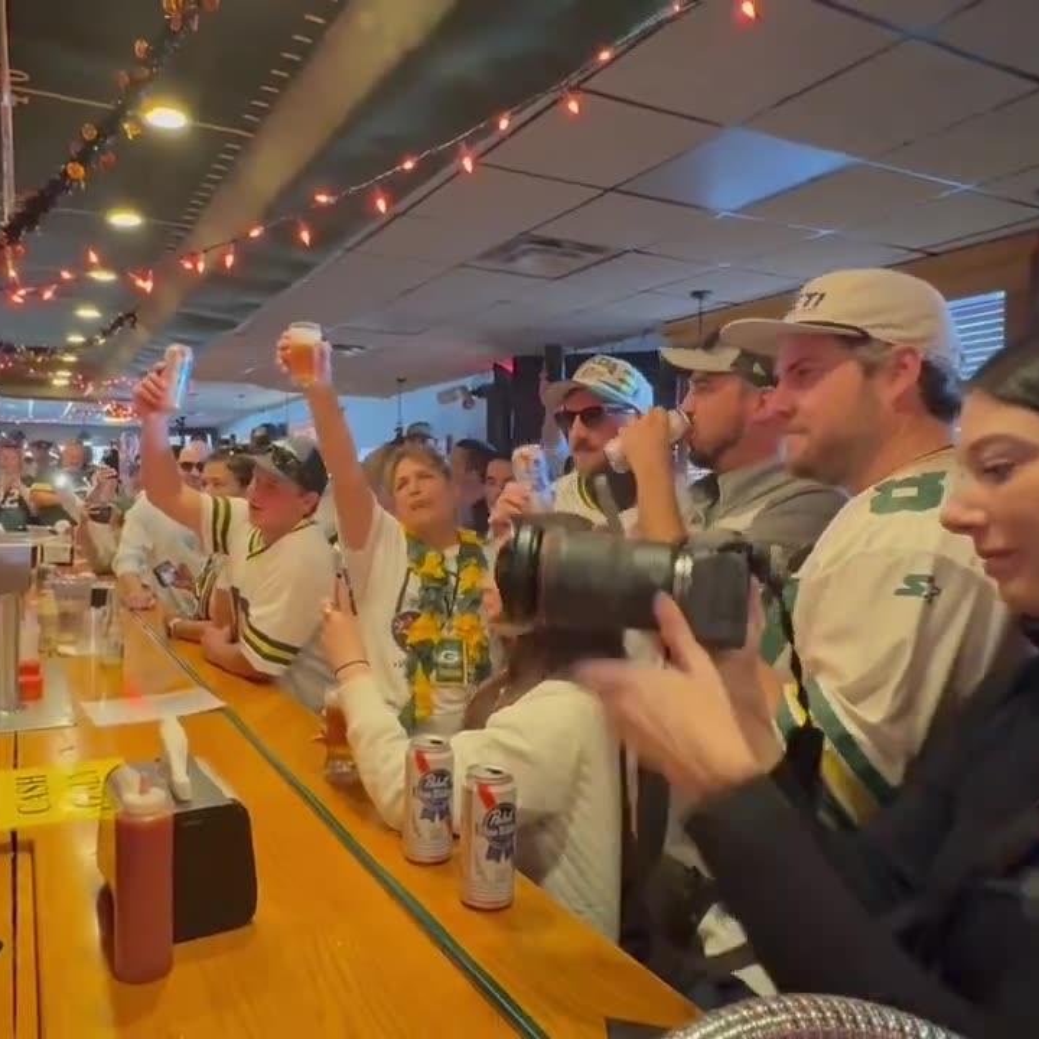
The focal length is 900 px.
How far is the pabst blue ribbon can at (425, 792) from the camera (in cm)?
116.0
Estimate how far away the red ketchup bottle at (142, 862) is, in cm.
92.4
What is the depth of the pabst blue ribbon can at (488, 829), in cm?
104.9
